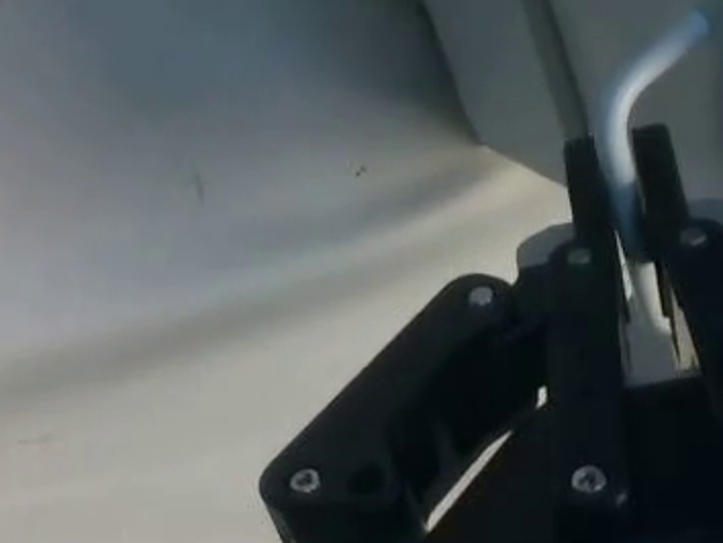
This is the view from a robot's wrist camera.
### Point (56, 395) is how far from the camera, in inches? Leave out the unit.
21.0

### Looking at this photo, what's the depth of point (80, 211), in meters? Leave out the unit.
0.507

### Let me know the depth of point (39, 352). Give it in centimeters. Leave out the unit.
52.1

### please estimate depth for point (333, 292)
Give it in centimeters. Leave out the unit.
58.7

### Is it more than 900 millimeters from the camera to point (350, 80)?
no

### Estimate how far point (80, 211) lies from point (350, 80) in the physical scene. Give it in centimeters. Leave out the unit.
12.8

